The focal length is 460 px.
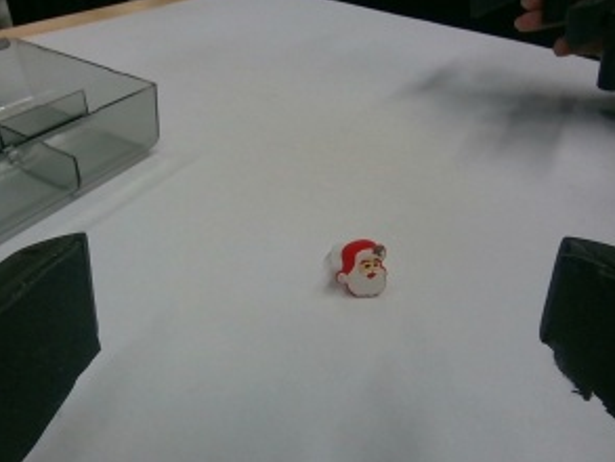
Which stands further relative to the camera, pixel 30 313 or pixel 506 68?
pixel 506 68

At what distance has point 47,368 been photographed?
2.69 inches

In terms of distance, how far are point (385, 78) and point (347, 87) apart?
0.05m

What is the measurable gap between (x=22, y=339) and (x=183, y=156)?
0.23 metres

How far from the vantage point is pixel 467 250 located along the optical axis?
0.24m

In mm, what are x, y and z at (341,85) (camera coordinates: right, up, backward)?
(28, 126, -395)

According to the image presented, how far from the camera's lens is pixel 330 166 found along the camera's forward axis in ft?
0.94

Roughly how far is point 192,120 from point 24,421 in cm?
27.5

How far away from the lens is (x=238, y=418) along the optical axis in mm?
151

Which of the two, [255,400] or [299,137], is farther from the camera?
[299,137]

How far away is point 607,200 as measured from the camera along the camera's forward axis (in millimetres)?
295

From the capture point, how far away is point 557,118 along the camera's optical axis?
1.279ft

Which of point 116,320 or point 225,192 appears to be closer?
point 116,320

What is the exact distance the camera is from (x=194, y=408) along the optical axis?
15.1 cm

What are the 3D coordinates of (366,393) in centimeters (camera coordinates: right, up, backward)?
(2.1, -5.9, -16.6)

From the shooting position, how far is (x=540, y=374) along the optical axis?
0.602ft

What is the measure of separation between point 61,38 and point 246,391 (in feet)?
1.33
